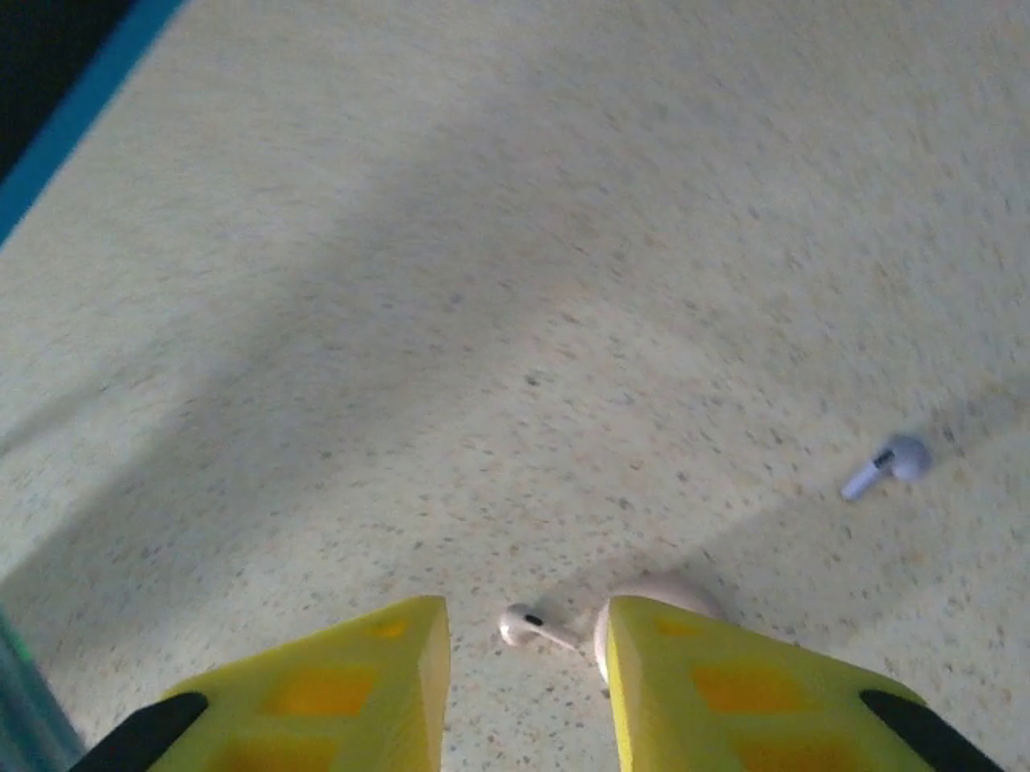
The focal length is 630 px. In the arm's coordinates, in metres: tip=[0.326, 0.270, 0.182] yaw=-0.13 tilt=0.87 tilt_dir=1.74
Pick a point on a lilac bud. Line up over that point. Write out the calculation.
Lilac bud: pixel (885, 467)
Spot straight below the gripper: (669, 627)
Error right in the image ≈ 0.084 m
Error up in the image ≈ 0.054 m
Image right, in the arm's axes = (cos(yaw), sin(yaw)) = (cos(-0.13), sin(-0.13)) = (0.992, -0.130)
Image up, in the arm's axes = (-sin(yaw), cos(yaw)) = (0.130, 0.992)
Move = error right × image right + error up × image up = 0.084 × (0.992, -0.130) + 0.054 × (0.130, 0.992) = (0.090, 0.043) m
Target = tip + move = (0.326, 0.270) + (0.090, 0.043) = (0.416, 0.313) m
Distance to move = √(0.090² + 0.043²) = 0.100 m
Lined up already (within 0.02 m)? 0.100 ≥ 0.02, so no
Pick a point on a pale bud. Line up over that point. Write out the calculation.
Pale bud: pixel (519, 624)
Spot straight below the gripper: (669, 627)
Error right in the image ≈ -0.058 m
Error up in the image ≈ 0.002 m
Image right, in the arm's axes = (cos(yaw), sin(yaw)) = (cos(-0.13), sin(-0.13)) = (0.992, -0.130)
Image up, in the arm's axes = (-sin(yaw), cos(yaw)) = (0.130, 0.992)
Move = error right × image right + error up × image up = -0.058 × (0.992, -0.130) + 0.002 × (0.130, 0.992) = (-0.057, 0.010) m
Target = tip + move = (0.326, 0.270) + (-0.057, 0.010) = (0.269, 0.280) m
Distance to move = √((-0.057)² + 0.010²) = 0.058 m
Lined up already (within 0.02 m)? 0.058 ≥ 0.02, so no
